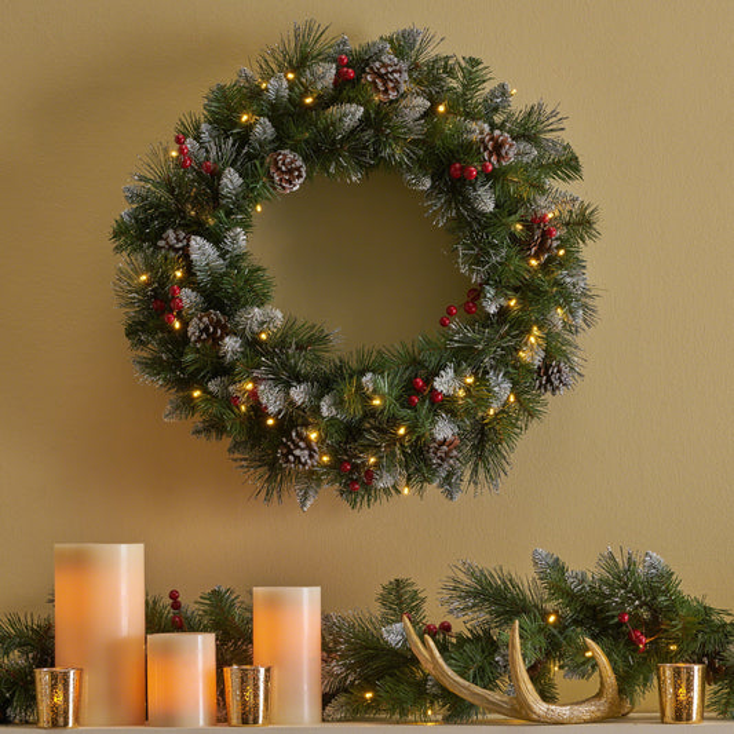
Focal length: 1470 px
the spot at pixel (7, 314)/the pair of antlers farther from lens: The spot at pixel (7, 314).
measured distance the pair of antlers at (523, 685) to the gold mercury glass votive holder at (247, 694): 1.1 ft.
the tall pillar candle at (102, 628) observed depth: 5.9 ft.
